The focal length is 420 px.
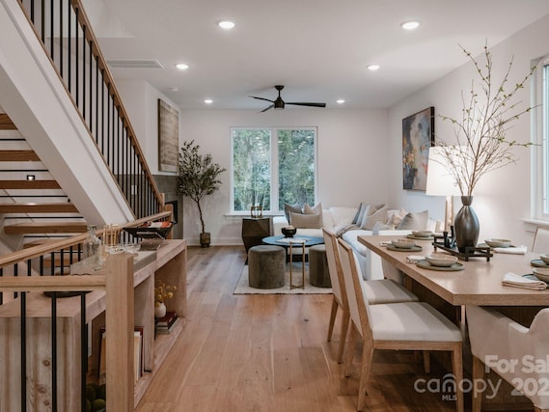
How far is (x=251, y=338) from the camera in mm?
3342

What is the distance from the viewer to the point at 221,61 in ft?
16.1

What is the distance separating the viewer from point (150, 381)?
2.60 m

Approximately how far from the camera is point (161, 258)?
3.10 metres

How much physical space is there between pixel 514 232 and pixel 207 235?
5265 mm

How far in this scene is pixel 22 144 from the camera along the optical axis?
145 inches

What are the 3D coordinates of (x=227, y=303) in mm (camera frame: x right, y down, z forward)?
(-487, 1005, 4318)

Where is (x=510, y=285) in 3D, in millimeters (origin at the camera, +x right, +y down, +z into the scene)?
(1032, 345, 1822)

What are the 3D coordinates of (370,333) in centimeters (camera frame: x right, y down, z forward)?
(48, 65, 212)

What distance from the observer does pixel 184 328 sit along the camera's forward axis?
357cm

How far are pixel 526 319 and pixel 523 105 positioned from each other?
8.28ft

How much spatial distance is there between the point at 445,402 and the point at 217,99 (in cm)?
599

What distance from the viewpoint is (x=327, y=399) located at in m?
2.37

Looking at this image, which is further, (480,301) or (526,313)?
(526,313)

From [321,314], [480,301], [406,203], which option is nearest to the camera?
[480,301]

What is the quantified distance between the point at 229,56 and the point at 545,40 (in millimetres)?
3074

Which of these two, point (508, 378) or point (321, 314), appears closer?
point (508, 378)

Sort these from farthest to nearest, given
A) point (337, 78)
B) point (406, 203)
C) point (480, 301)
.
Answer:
point (406, 203), point (337, 78), point (480, 301)

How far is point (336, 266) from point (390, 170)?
5.61 metres

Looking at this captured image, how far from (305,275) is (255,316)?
1820mm

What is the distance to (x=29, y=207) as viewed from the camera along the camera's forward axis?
3.37m

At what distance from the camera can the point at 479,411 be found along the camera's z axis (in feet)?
6.53

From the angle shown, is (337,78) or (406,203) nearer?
(337,78)
